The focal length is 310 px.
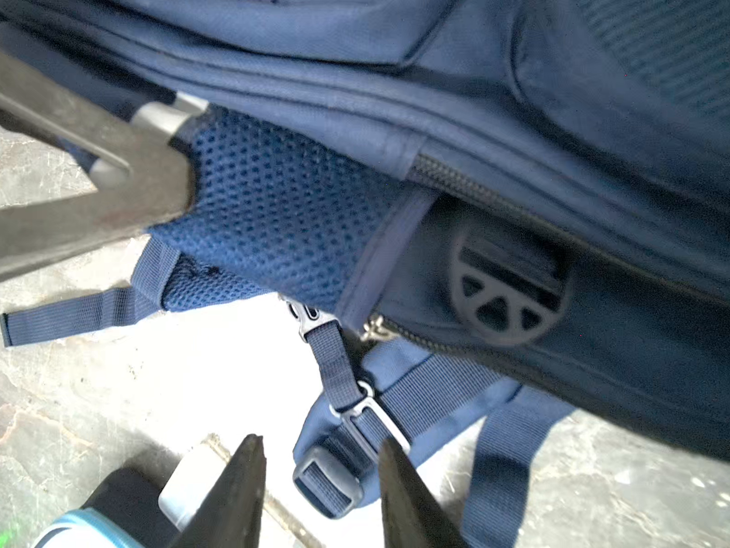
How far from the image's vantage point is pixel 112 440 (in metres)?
0.197

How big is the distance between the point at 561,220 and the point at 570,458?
12.9cm

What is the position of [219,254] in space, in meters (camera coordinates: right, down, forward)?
(-0.044, -0.006, 0.086)

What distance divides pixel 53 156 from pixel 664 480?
0.391 metres

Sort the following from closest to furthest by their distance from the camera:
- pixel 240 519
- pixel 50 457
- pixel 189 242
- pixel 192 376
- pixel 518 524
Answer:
pixel 240 519, pixel 189 242, pixel 518 524, pixel 192 376, pixel 50 457

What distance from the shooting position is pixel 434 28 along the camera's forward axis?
85 millimetres

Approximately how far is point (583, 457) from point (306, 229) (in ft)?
0.548

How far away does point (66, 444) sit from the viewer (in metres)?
0.204

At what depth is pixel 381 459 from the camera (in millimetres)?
92

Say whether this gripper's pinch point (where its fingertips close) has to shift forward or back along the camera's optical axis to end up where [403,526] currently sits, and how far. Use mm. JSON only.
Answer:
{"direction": "back", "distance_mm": 25}

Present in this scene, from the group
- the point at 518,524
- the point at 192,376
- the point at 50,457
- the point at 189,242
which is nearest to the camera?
the point at 189,242

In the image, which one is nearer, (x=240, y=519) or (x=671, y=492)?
(x=240, y=519)

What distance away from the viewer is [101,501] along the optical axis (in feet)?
0.545

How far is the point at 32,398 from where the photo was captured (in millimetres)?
206

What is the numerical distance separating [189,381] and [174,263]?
0.083 metres

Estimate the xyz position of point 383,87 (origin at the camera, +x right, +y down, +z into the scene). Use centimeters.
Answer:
(0.4, -4.6, 8.2)

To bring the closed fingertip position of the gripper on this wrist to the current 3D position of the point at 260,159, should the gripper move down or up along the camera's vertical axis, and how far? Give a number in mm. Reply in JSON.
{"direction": "up", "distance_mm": 83}

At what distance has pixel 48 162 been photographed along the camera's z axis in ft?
0.626

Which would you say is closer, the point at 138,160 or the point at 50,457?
the point at 138,160

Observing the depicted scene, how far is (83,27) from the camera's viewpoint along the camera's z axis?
0.268ft

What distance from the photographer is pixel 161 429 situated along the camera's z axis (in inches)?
7.52

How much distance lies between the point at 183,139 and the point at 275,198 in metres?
0.033

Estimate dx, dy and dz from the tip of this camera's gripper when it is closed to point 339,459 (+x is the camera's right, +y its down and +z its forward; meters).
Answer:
(0.001, 0.036, 0.058)

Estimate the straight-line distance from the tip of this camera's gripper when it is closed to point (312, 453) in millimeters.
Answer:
67

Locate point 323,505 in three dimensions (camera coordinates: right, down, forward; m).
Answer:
(-0.021, 0.106, 0.149)

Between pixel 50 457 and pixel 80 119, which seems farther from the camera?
pixel 50 457
